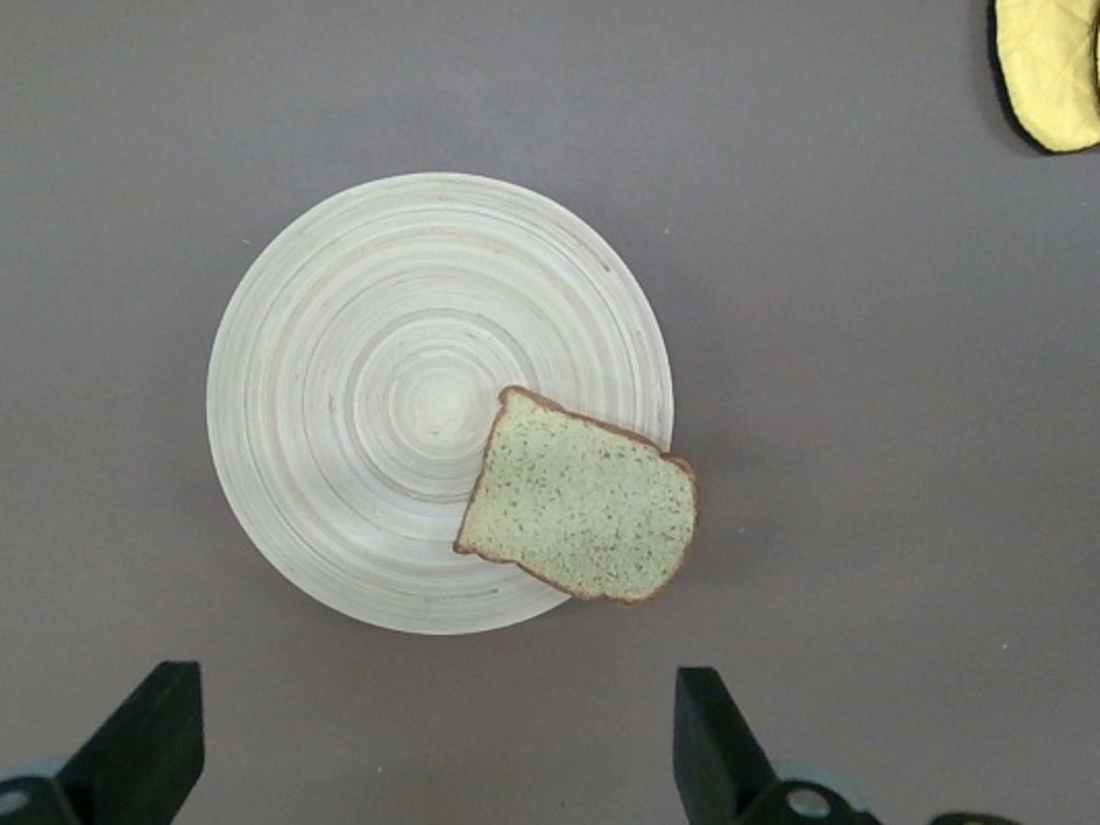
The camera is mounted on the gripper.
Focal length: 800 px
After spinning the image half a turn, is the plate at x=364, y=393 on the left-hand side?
no
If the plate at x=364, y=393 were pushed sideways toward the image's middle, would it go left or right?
right
